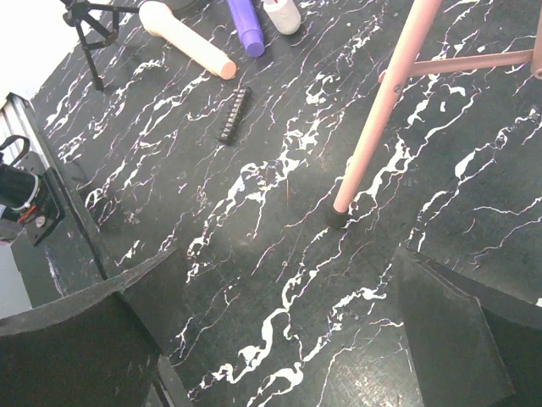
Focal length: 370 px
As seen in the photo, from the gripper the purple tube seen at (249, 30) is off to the left.
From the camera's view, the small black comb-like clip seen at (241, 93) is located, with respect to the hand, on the left.
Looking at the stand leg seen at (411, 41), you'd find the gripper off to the left in this shot.
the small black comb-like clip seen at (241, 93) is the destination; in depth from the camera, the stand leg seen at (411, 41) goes farther
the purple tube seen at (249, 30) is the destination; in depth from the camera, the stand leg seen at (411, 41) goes farther
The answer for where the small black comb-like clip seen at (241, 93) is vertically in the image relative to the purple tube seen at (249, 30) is down.
